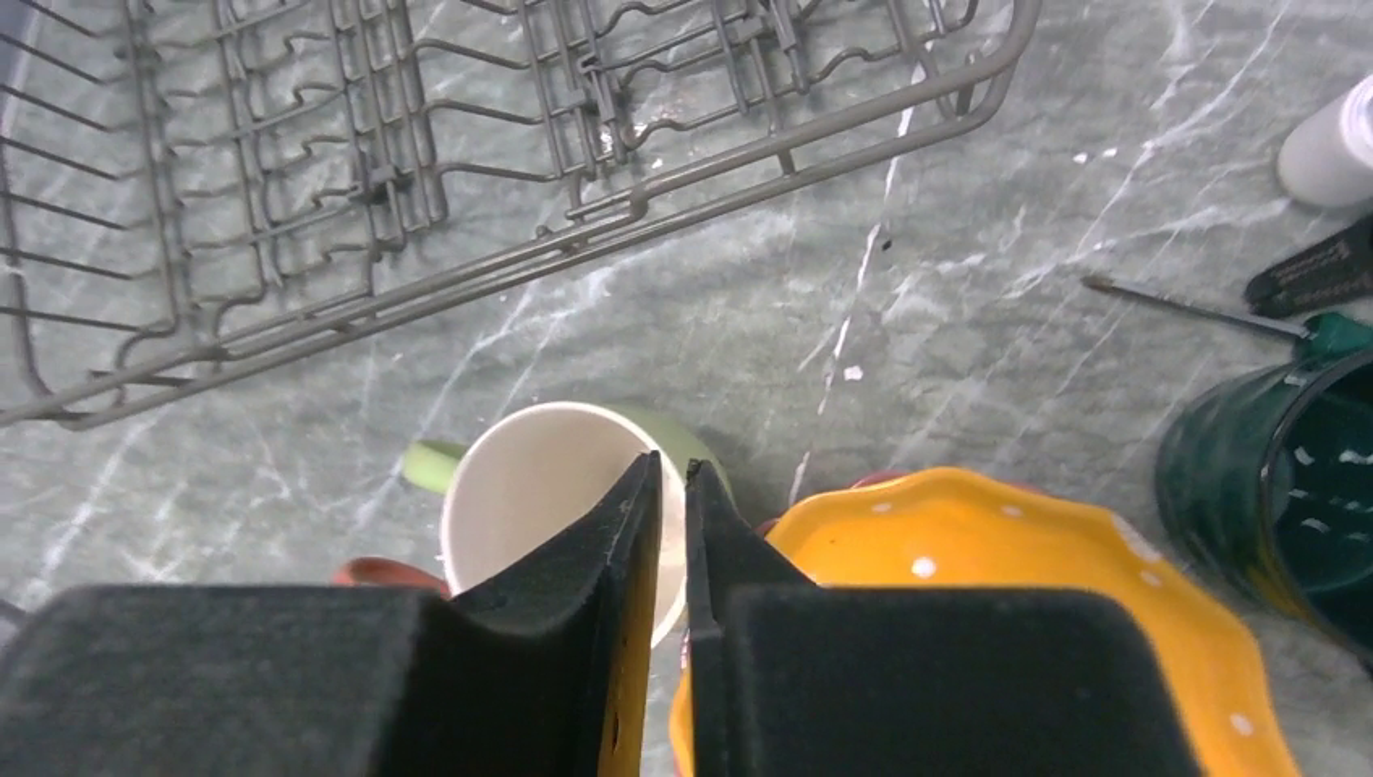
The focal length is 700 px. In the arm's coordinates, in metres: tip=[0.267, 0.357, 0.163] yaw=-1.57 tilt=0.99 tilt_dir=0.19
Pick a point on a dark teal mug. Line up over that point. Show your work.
Dark teal mug: at (1265, 454)
Where the gripper would land: (787, 461)
Offset right in the image ≈ 0.138 m
Offset up in the image ≈ 0.004 m
Image right, in the arm's axes = (cos(yaw), sin(yaw)) = (cos(-1.57), sin(-1.57)) = (0.001, -1.000)
Image up, in the arm's axes = (-sin(yaw), cos(yaw)) = (1.000, 0.001)
Move = offset right * image right + offset up * image up = 0.138 * (0.001, -1.000) + 0.004 * (1.000, 0.001) = (0.004, -0.138) m
New position = tip + move = (0.267, 0.357) + (0.004, -0.138) = (0.271, 0.219) m
Length of the move = sqrt(0.004^2 + (-0.138)^2) = 0.138 m
Lined up to begin with (within 0.02 m)? 0.138 >= 0.02, so no
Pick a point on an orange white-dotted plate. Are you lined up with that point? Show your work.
Orange white-dotted plate: at (941, 526)
Where the gripper would land: (787, 461)
Offset right in the image ≈ 0.059 m
Offset up in the image ≈ -0.022 m
Image right, in the arm's axes = (cos(yaw), sin(yaw)) = (cos(-1.57), sin(-1.57)) = (0.001, -1.000)
Image up, in the arm's axes = (-sin(yaw), cos(yaw)) = (1.000, 0.001)
Move = offset right * image right + offset up * image up = 0.059 * (0.001, -1.000) + (-0.022) * (1.000, 0.001) = (-0.022, -0.059) m
New position = tip + move = (0.267, 0.357) + (-0.022, -0.059) = (0.245, 0.298) m
Length of the move = sqrt((-0.022)^2 + (-0.059)^2) = 0.063 m
Lined up (within 0.02 m)? 0.063 >= 0.02, so no
